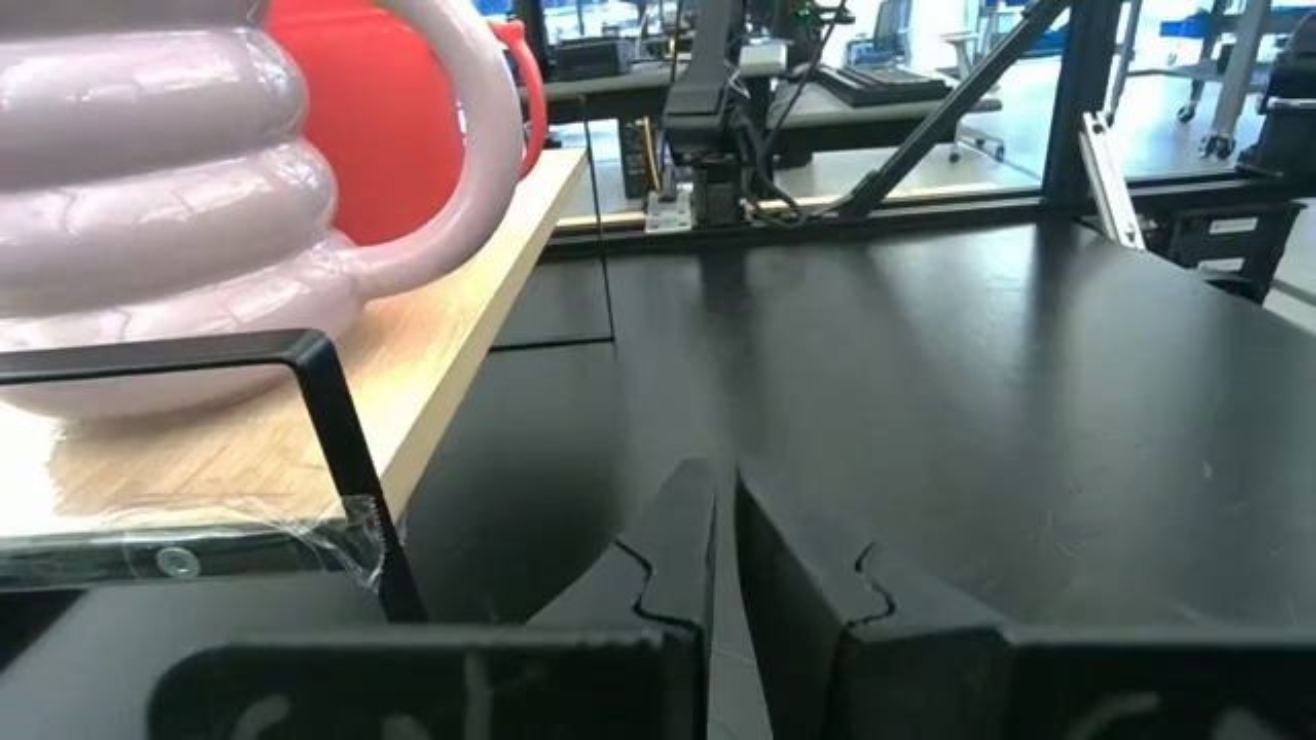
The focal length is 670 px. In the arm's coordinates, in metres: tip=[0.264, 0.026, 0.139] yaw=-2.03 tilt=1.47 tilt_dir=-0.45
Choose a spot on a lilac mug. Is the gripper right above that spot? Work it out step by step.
Lilac mug: pixel (167, 196)
Going straight down, the gripper lands: below the image
Gap right in the image ≈ -0.111 m
Gap up in the image ≈ 0.050 m
Image right, in the arm's axes = (cos(yaw), sin(yaw)) = (cos(-2.03), sin(-2.03)) = (-0.443, -0.896)
Image up, in the arm's axes = (-sin(yaw), cos(yaw)) = (0.896, -0.443)
Move = gap right * image right + gap up * image up = -0.111 * (-0.443, -0.896) + 0.050 * (0.896, -0.443) = (0.094, 0.077) m
Target = tip + move = (0.264, 0.026) + (0.094, 0.077) = (0.358, 0.103) m
Distance to move = sqrt(0.094^2 + 0.077^2) = 0.122 m
Lined up (within 0.02 m)? 0.122 >= 0.02, so no
